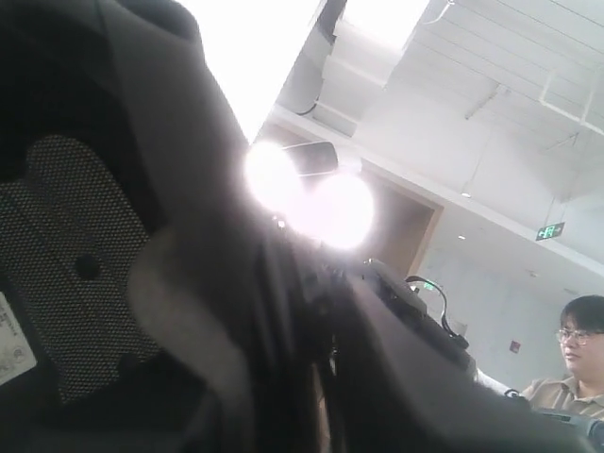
Q1. Depth reading at the surface at (548,66) (meters)?
A1. 4.14

Q2. What's farther from the viewpoint: the surface at (494,20) or the surface at (490,134)?
A2. surface at (490,134)

Q3. Quick one: the surface at (543,185) nearer the lens than the surface at (371,64)? True or false?
A3. false

Q4. Quick one: the surface at (449,35) or the surface at (512,180), which is farther out from the camera?
A4. surface at (512,180)

Q5. From the surface at (490,134), how far is the surface at (449,35) (meters)?
A5. 1.29

Q6. how far the surface at (548,66) from the surface at (494,20)
Use meters.
A6. 0.70

Q7. How much is the distance from the surface at (512,180) to the surface at (543,185) (meters)?
A7. 0.32

